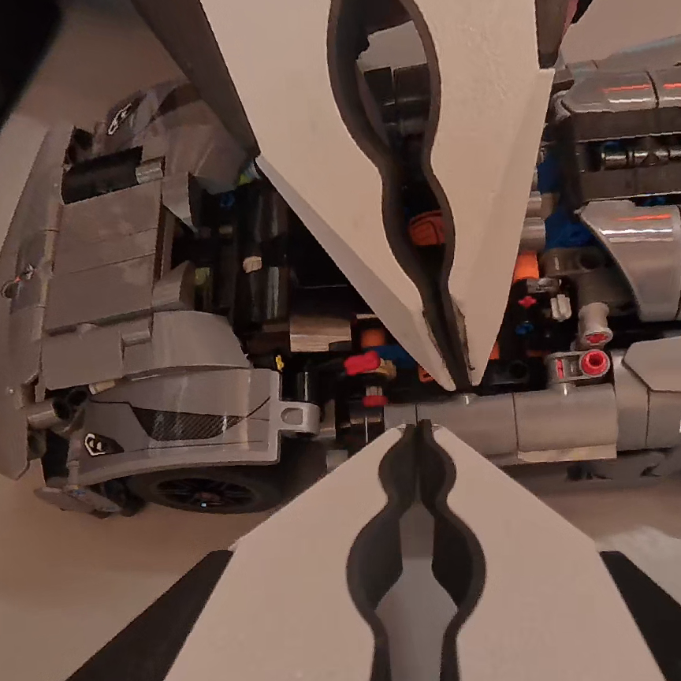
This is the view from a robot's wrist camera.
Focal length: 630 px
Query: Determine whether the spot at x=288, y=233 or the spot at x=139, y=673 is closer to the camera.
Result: I'd say the spot at x=139, y=673.
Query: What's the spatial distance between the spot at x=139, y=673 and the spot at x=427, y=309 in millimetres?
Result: They're about 95 millimetres apart.
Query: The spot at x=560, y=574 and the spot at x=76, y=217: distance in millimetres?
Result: roughly 166 millimetres
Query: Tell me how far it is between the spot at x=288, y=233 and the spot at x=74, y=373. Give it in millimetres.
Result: 67 millimetres
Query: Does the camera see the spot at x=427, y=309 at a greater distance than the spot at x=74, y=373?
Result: No
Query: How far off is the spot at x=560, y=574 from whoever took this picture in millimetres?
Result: Approximately 82 millimetres.
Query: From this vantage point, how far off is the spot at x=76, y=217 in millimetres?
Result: About 198 millimetres.
